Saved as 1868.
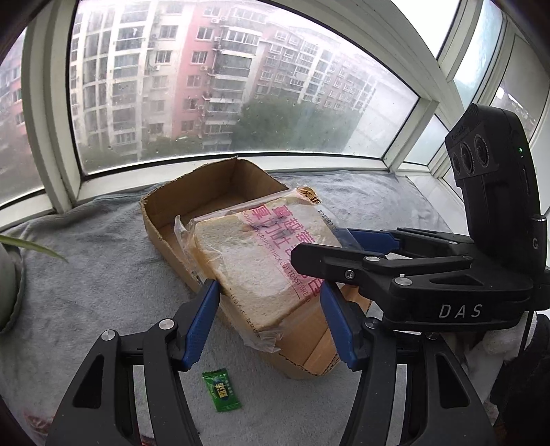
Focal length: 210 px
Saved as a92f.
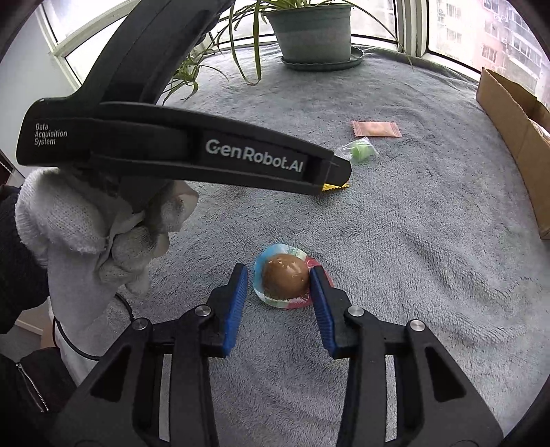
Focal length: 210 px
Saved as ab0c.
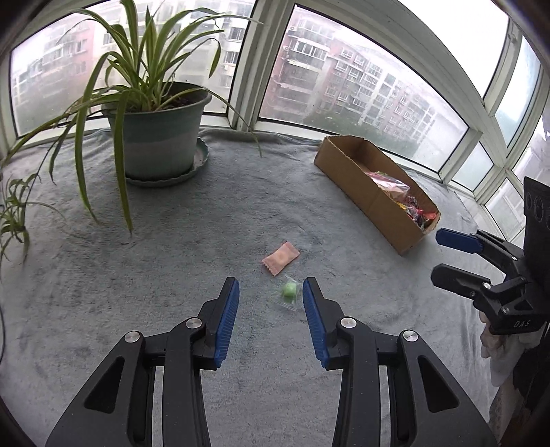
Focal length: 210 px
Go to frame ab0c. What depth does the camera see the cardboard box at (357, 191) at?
I'd estimate 14 inches.
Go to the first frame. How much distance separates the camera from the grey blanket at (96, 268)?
7 inches from the camera.
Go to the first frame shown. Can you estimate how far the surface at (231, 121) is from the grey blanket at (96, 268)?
Somewhere around 12 inches.
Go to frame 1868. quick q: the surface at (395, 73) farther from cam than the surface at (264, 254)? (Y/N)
Y
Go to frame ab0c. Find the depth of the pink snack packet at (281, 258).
The pink snack packet at (281, 258) sits about 9 inches away.
